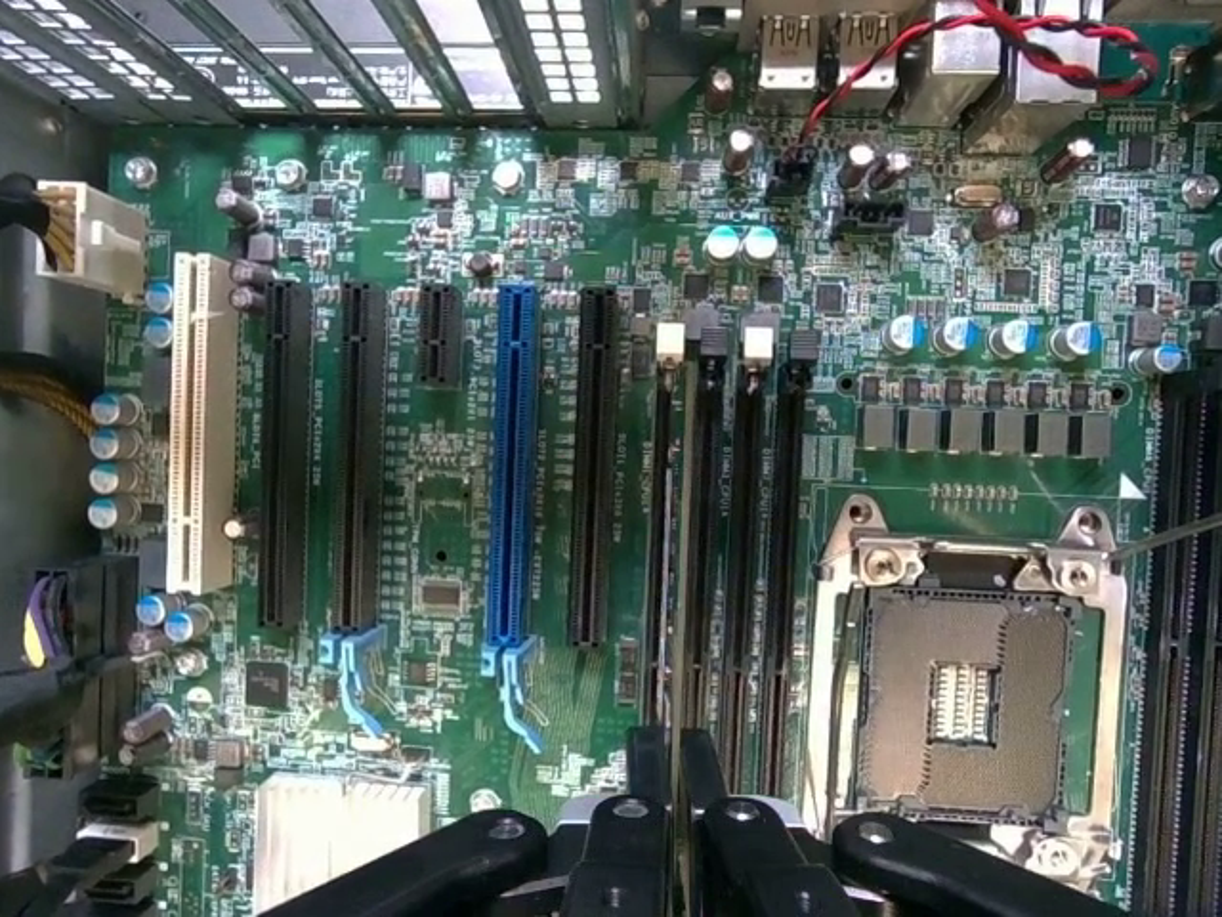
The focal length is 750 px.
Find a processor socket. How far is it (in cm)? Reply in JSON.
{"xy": [967, 698], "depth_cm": 18.9}
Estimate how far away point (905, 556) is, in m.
0.187
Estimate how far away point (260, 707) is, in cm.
20.4
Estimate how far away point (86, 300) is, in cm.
20.1
